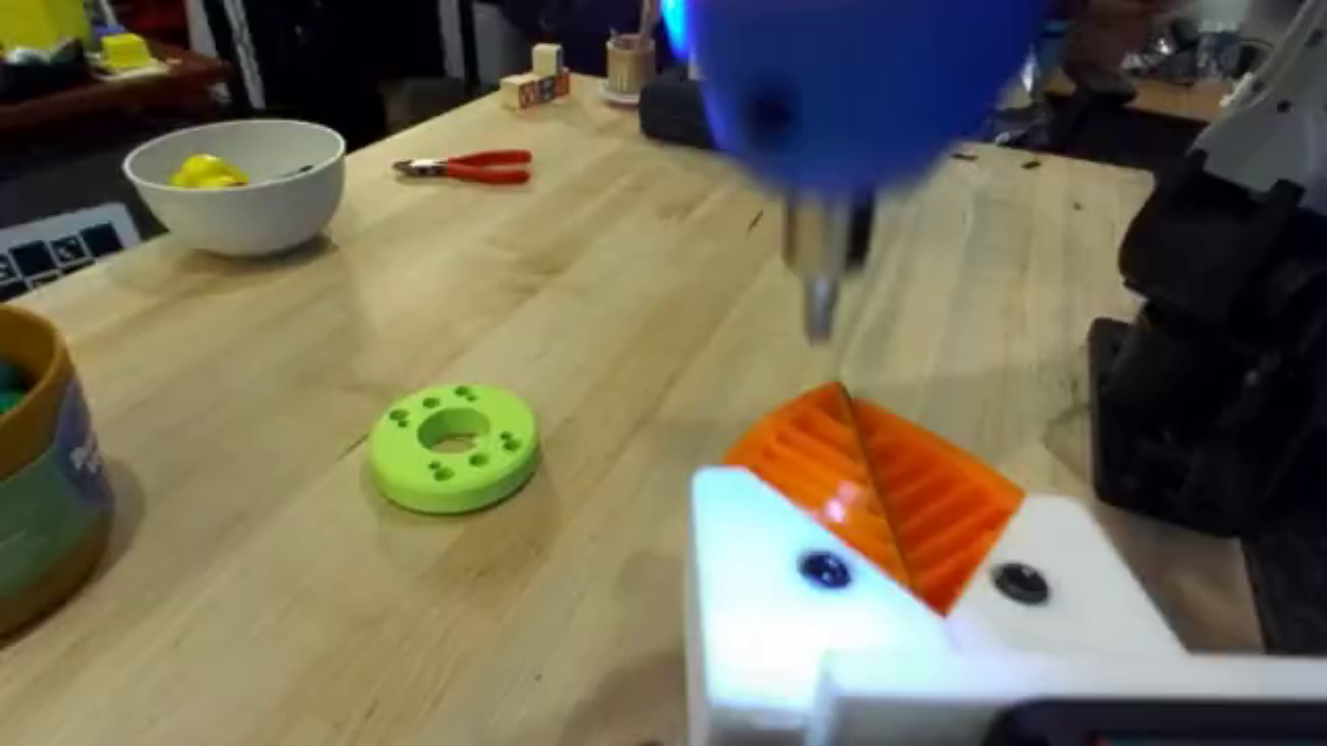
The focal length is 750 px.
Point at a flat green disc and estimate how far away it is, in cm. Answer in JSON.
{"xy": [459, 444], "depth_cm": 42.0}
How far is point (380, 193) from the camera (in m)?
0.706
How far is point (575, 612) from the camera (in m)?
0.340
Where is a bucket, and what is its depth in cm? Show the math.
Location: (42, 488)
Edge pixels: (58, 330), (58, 608)
Size in the image = 608 - 330 = 278 px
True size: about 12.0 cm
Distance from the camera = focal length * true size / size in the image = 750 * 12.0 / 278 = 32.4 cm
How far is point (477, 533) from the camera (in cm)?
37.4
